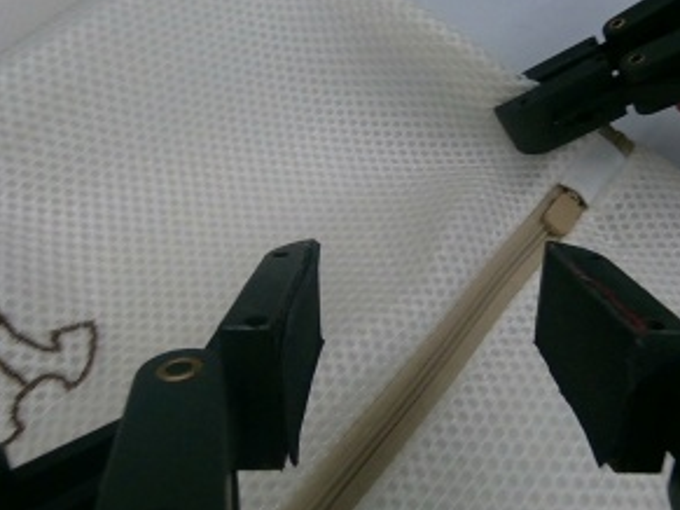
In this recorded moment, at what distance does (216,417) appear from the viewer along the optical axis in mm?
62

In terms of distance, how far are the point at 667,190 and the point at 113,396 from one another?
0.688 ft

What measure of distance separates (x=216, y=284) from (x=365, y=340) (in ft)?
0.18

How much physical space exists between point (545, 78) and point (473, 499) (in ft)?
0.50

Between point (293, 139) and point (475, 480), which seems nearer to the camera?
point (475, 480)

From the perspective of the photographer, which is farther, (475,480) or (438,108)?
(438,108)

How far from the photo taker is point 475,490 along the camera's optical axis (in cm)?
14.6

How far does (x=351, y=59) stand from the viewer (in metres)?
0.22

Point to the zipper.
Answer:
[435,363]

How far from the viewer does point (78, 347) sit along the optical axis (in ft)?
0.54

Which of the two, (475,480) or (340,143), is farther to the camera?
(340,143)

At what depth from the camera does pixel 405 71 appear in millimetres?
210

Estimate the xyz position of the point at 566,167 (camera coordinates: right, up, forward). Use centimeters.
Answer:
(9.1, 3.5, 19.7)

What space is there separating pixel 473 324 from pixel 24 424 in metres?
0.14

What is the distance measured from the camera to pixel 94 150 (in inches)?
7.61

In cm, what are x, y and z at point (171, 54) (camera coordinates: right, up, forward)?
(-6.7, 8.0, 20.8)

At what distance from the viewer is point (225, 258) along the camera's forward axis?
0.18 m

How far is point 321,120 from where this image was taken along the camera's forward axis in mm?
209
